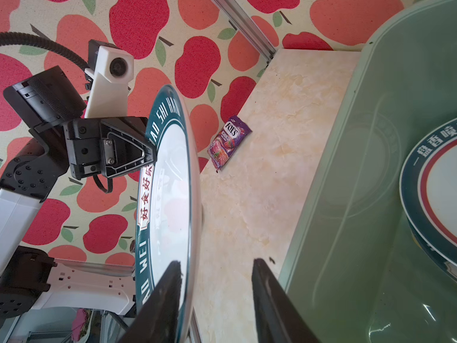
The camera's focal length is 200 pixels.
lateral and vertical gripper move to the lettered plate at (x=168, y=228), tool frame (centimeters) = left by 4, down by 4
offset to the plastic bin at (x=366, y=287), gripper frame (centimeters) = right by 19, down by 17, forward by 9
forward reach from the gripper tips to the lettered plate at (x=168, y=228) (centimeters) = 7
